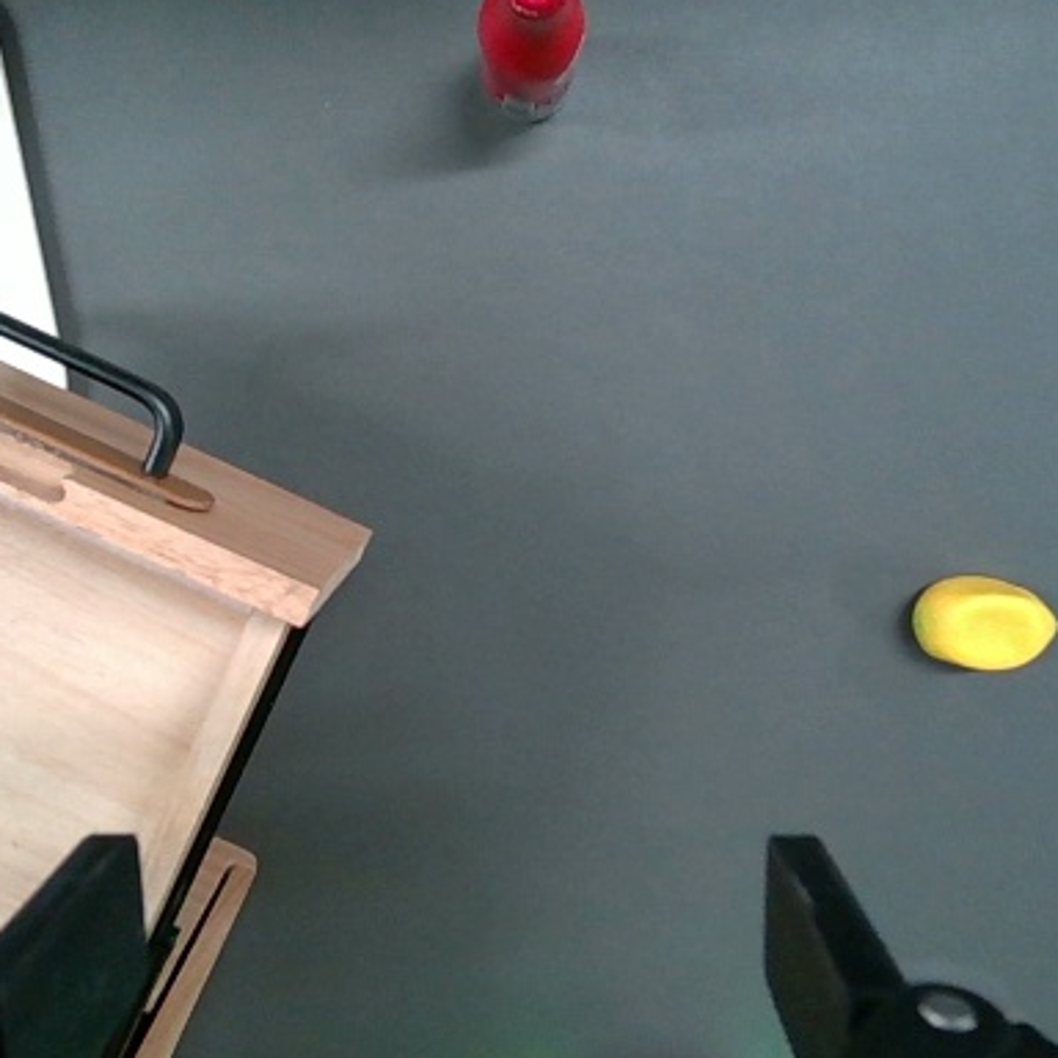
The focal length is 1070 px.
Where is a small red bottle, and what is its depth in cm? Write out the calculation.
Position in the image: (530, 20)
Opposite edges: (481, 16), (579, 44)
Apparent size = sqrt((579 - 481)^2 + (44 - 16)^2) = 102 px
Real size: about 4.8 cm
Depth = focal length * real size / apparent size = 1070 * 4.8 / 102 = 50.4 cm
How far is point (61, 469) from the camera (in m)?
0.369
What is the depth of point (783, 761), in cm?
69.0
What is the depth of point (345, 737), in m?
0.683
